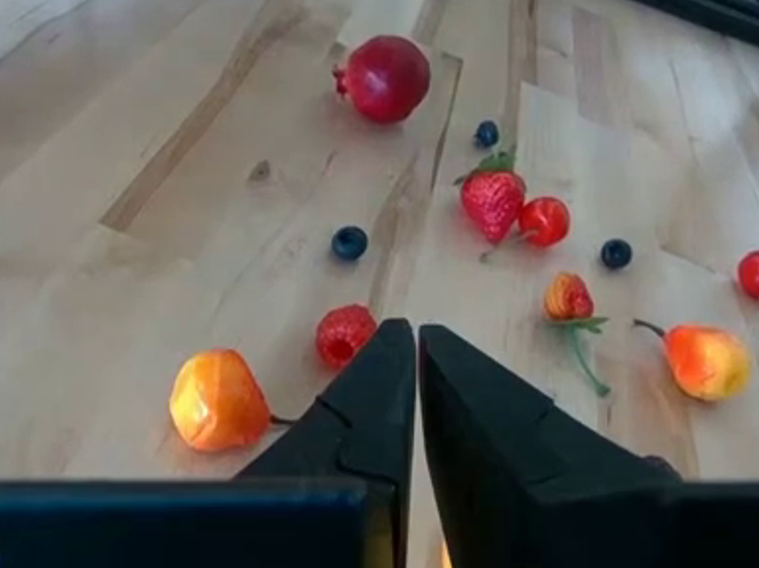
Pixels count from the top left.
The estimated width of the pomegranate located at (387, 79) is 1.9 inches.
